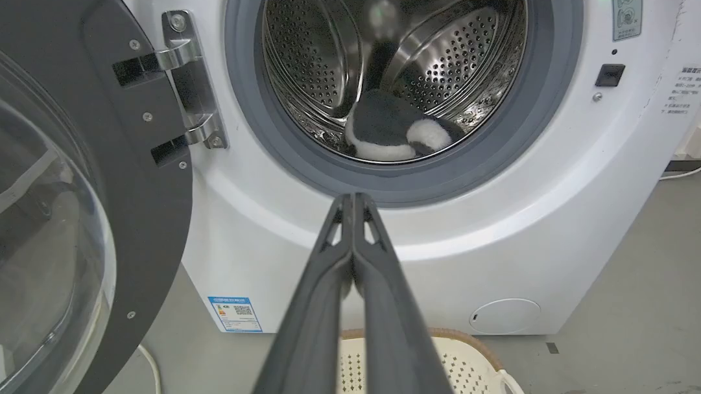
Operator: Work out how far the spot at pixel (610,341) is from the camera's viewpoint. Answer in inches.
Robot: It's roughly 22.1 in from the lens.
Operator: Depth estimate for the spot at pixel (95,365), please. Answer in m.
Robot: About 0.291 m.
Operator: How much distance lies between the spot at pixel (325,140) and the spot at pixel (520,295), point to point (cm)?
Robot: They're about 38.4 cm apart.
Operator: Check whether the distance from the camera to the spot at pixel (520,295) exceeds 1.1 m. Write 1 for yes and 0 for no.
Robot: 0
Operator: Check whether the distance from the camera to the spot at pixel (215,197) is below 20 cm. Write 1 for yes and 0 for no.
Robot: 0
